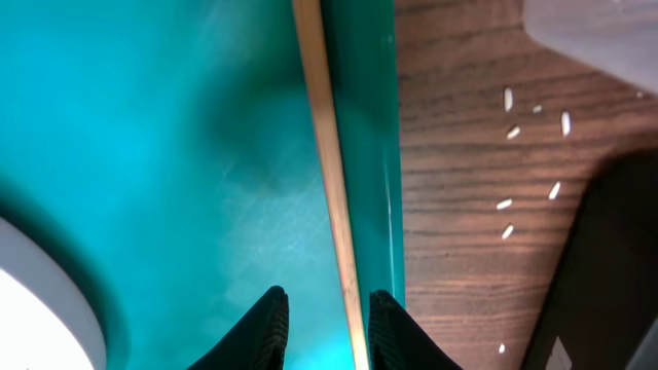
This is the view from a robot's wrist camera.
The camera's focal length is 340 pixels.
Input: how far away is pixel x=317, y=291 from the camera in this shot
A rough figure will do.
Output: 14 cm.
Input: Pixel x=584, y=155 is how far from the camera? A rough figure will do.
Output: 11 cm.
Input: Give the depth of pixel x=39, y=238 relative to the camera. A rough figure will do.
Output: 12 cm.
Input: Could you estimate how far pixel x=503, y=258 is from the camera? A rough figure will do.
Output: 13 cm.
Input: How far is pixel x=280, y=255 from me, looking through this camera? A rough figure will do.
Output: 13 cm.
